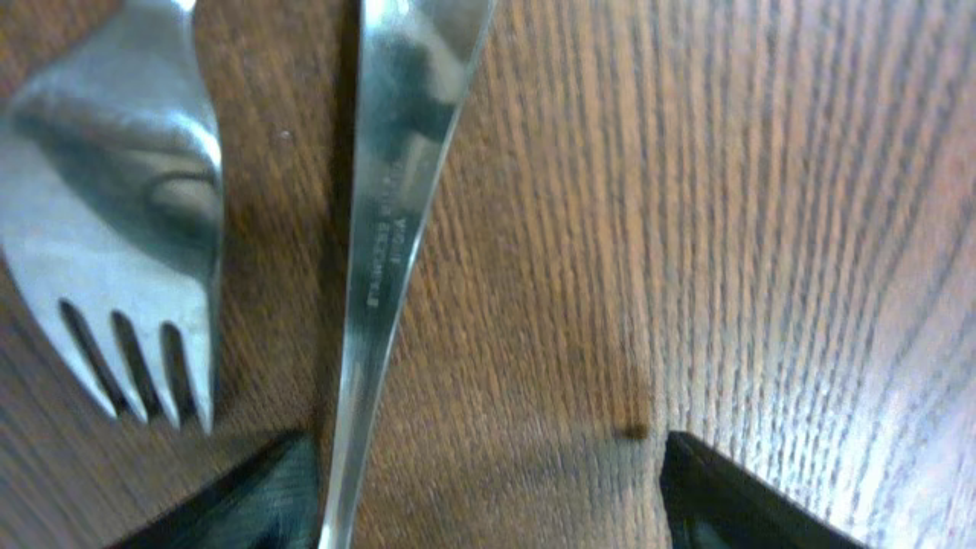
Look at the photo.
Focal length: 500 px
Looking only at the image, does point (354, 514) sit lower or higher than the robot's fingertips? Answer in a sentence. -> Point (354, 514) is lower in the image.
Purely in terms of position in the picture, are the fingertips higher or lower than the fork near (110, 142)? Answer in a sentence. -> The fingertips are lower in the picture.
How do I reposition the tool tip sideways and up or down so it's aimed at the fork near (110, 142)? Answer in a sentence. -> The end effector points straight at the fork near (110, 142) after shifting 4.4 cm left and 6.1 cm up.
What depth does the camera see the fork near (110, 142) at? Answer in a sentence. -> The fork near (110, 142) is at a depth of 5.8 cm.
